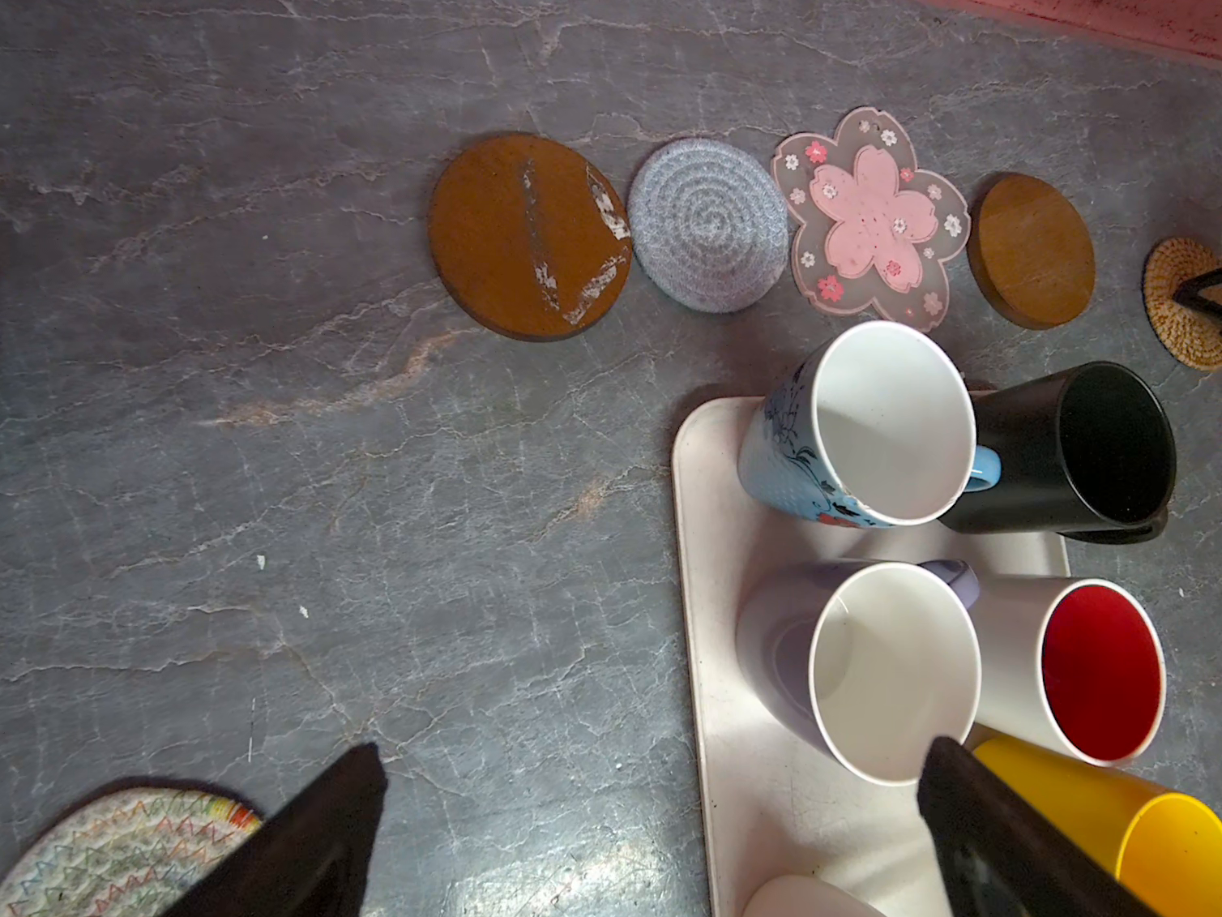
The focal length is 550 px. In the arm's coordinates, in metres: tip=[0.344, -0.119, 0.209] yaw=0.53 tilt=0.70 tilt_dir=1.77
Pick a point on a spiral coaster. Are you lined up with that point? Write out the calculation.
Spiral coaster: pixel (709, 218)
Going straight down, the gripper lands at: (549, 638)
Error right in the image ≈ 0.088 m
Error up in the image ≈ 0.231 m
Image right, in the arm's axes = (cos(yaw), sin(yaw)) = (cos(0.53), sin(0.53)) = (0.863, 0.506)
Image up, in the arm's axes = (-sin(yaw), cos(yaw)) = (-0.506, 0.863)
Move = error right · image right + error up · image up = 0.088 · (0.863, 0.506) + 0.231 · (-0.506, 0.863) = (-0.041, 0.244) m
Target = tip + move = (0.344, -0.119) + (-0.041, 0.244) = (0.303, 0.125) m
Length of the move = √((-0.041)² + 0.244²) = 0.247 m
Lined up (within 0.02 m)? 0.247 ≥ 0.02, so no
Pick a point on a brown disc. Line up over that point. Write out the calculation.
Brown disc: pixel (531, 229)
Going straight down, the gripper lands at: (549, 638)
Error right in the image ≈ -0.018 m
Error up in the image ≈ 0.204 m
Image right, in the arm's axes = (cos(yaw), sin(yaw)) = (cos(0.53), sin(0.53)) = (0.863, 0.506)
Image up, in the arm's axes = (-sin(yaw), cos(yaw)) = (-0.506, 0.863)
Move = error right · image right + error up · image up = -0.018 · (0.863, 0.506) + 0.204 · (-0.506, 0.863) = (-0.119, 0.167) m
Target = tip + move = (0.344, -0.119) + (-0.119, 0.167) = (0.225, 0.048) m
Length of the move = √((-0.119)² + 0.167²) = 0.205 m
Lined up before the move (within 0.02 m)? 0.205 ≥ 0.02, so no
